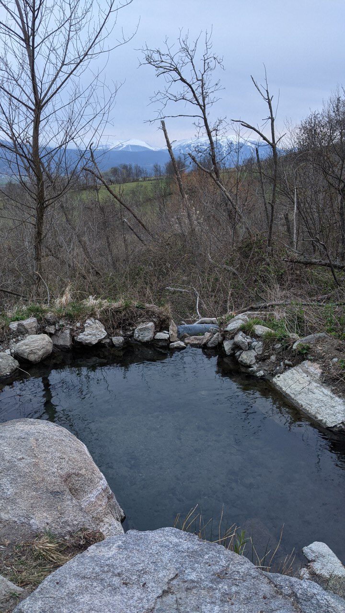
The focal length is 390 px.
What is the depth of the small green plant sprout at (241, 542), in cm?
341.6
